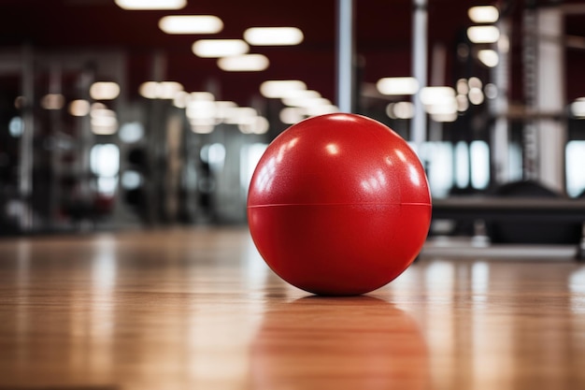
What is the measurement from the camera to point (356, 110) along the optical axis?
3.98m

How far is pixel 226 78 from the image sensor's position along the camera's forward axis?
40.5 ft

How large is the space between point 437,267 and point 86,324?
191 centimetres

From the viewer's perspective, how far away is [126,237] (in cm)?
765

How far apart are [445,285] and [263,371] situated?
141cm

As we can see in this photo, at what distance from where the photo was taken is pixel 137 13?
8336 millimetres

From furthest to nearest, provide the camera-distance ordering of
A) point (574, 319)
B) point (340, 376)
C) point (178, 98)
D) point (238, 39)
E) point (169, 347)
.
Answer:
point (178, 98) > point (238, 39) > point (574, 319) > point (169, 347) > point (340, 376)

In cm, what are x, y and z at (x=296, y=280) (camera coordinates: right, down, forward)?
(1, 20, 180)

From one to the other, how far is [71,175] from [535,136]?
6.88 meters

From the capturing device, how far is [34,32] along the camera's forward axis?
30.1 ft

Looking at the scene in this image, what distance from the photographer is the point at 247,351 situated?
1.05m

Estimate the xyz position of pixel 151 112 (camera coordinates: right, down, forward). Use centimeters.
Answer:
(-203, -119, 1120)

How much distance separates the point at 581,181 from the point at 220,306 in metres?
15.3

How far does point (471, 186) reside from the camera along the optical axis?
5.09 metres

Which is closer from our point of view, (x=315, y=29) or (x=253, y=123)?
(x=315, y=29)

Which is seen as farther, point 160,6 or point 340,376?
point 160,6

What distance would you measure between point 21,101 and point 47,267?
5820mm

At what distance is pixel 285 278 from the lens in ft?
5.97

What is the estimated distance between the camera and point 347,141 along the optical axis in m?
1.72

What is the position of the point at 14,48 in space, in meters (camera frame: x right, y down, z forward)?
(-3.56, -1.88, 9.95)

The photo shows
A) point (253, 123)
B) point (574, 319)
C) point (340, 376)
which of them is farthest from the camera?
point (253, 123)

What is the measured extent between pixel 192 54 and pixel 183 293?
8.82 meters

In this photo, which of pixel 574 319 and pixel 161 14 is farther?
pixel 161 14
